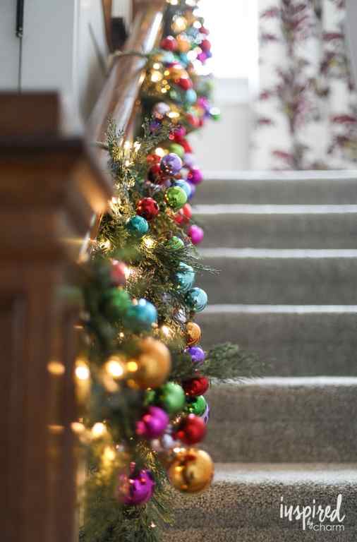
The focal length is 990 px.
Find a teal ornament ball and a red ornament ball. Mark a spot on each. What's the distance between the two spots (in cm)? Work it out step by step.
Teal ornament ball: at (141, 316), depth: about 120.8 cm
Red ornament ball: at (190, 430), depth: about 124.3 cm
Offset across the image: about 15.7 cm
Depth offset = 124.3 - 120.8 = 3.5 cm
Straight-line distance = sqrt(offset across the image^2 + depth offset^2) = sqrt(15.7^2 + 3.5^2) = 16.1 cm
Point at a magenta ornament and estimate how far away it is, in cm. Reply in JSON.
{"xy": [135, 487], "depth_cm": 134.7}
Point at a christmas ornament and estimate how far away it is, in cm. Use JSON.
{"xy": [191, 471], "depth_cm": 125.3}
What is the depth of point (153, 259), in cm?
166.6
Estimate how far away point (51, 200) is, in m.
0.99
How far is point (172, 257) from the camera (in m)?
1.66
